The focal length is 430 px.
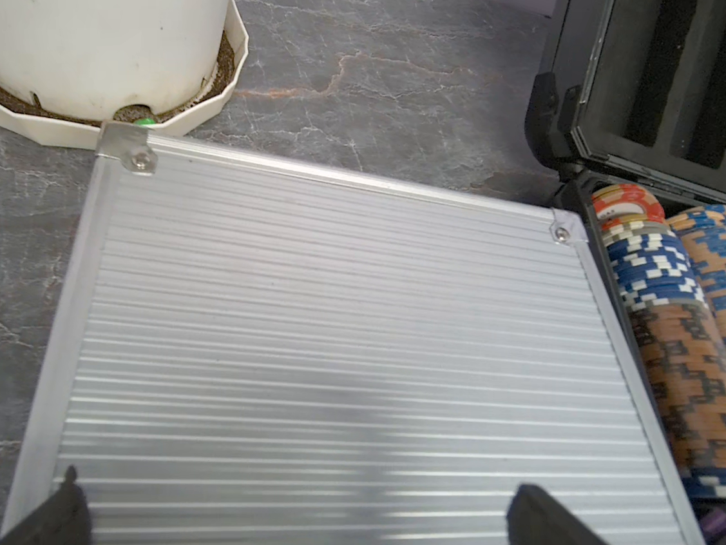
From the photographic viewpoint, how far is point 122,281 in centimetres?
11.7

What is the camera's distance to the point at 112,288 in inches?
4.52

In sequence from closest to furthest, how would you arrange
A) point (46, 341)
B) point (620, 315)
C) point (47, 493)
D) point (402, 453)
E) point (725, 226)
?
point (47, 493)
point (402, 453)
point (46, 341)
point (620, 315)
point (725, 226)

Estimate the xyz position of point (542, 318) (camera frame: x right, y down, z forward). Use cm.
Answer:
(6.7, 1.7, 18.3)

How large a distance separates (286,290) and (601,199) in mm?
195

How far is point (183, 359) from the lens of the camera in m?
0.116

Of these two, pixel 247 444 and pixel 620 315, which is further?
pixel 620 315

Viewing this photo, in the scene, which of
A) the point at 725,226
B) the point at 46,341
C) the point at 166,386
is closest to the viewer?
the point at 166,386

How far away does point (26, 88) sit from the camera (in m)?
0.179

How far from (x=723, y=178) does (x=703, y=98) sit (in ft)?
0.177

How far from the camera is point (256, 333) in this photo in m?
0.129

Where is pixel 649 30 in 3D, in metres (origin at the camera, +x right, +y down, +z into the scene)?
(0.171, -0.140, 0.301)

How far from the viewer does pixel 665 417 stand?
0.723 ft

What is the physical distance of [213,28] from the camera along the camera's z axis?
210 millimetres

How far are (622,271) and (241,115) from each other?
22.0 centimetres

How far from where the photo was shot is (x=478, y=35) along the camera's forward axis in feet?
1.324

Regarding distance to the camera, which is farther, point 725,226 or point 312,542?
point 725,226

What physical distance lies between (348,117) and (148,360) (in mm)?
216

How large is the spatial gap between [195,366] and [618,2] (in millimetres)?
296

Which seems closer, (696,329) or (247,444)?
(247,444)

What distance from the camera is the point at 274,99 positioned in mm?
265

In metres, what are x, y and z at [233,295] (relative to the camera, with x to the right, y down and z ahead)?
(-0.041, 0.007, 0.131)

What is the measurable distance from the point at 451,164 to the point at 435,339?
178 millimetres
